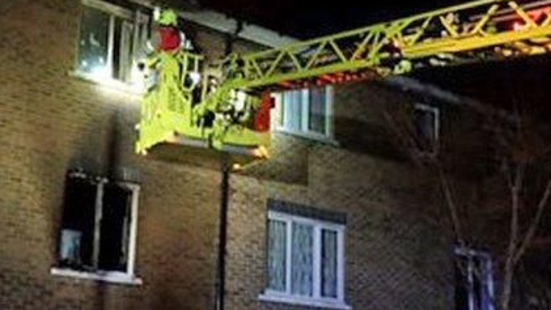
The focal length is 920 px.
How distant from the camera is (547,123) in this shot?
20470mm

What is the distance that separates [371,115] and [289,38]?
249cm

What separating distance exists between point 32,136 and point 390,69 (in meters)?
5.26

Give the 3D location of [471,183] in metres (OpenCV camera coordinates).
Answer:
(4.16, 0.61, 19.83)

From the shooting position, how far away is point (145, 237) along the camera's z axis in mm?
14346

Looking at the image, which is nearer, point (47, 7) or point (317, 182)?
point (47, 7)

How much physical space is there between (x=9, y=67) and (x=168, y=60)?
239 cm

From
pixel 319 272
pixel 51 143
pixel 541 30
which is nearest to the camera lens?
pixel 541 30

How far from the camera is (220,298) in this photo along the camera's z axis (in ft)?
49.0

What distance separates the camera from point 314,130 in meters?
17.4

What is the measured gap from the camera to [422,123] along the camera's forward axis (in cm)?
1953

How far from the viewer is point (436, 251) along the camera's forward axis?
61.9ft

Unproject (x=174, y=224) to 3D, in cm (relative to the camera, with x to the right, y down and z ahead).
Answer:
(-163, 112, 1472)

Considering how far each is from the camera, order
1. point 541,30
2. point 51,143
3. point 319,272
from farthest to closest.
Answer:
point 319,272 > point 51,143 > point 541,30

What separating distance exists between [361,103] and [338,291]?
3726 mm

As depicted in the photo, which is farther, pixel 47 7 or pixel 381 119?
pixel 381 119

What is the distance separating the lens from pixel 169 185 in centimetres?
1484

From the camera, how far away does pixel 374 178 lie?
710 inches

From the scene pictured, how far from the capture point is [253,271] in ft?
51.4

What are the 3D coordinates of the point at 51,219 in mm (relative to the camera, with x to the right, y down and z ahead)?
(-3276, 938, 13263)

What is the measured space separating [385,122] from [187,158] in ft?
17.3

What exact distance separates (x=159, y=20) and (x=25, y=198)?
358 cm

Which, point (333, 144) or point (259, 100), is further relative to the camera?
point (333, 144)
